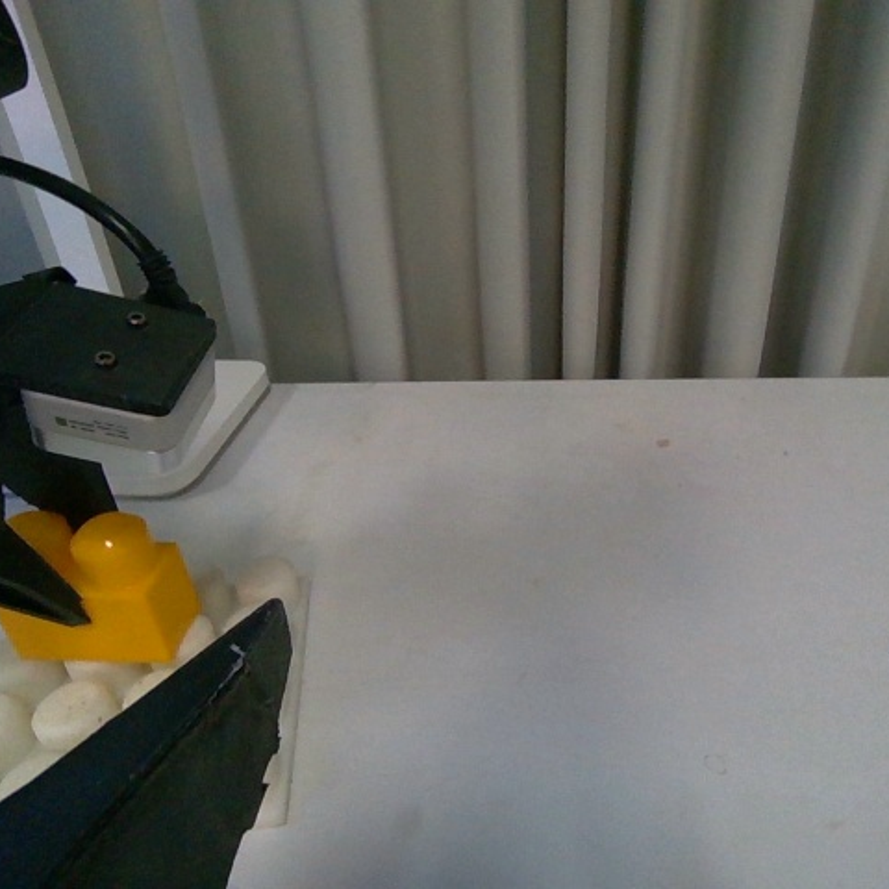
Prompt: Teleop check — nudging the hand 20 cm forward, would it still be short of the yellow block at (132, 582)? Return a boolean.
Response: false

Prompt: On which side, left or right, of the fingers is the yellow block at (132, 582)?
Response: Left, I think.

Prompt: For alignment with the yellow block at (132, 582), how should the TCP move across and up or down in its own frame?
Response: Shift 14.3 cm left and 9.7 cm down.

